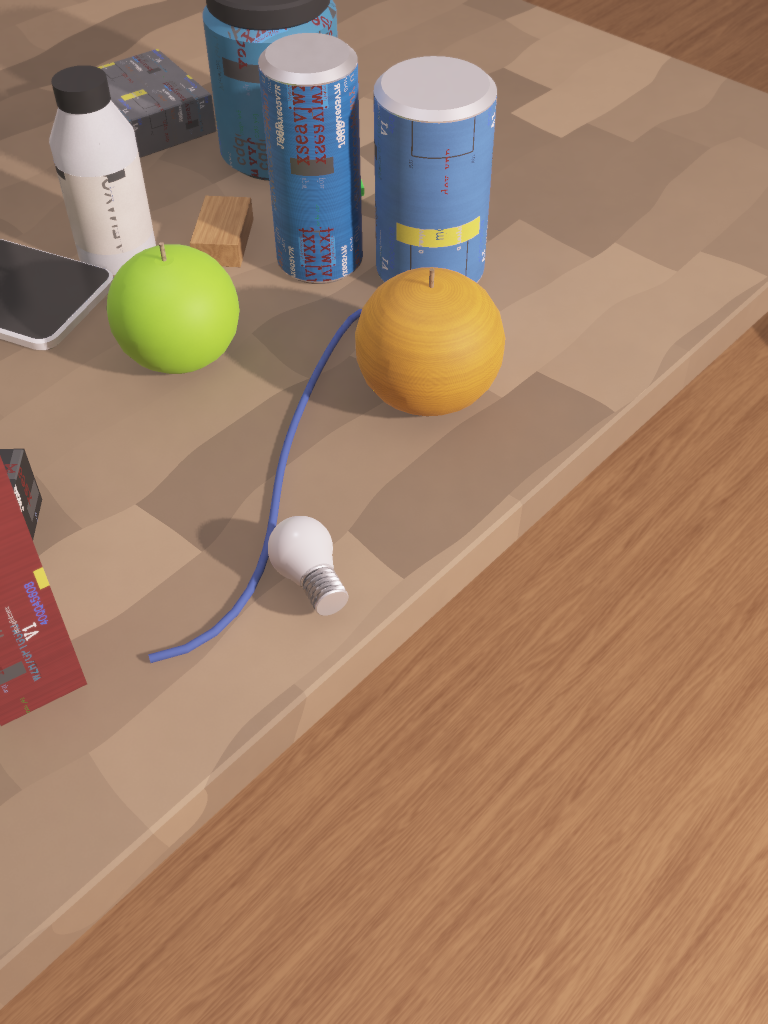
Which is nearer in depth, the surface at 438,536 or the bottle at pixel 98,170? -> the surface at 438,536
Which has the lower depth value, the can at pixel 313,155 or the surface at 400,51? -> the can at pixel 313,155
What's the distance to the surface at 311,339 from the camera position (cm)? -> about 64cm
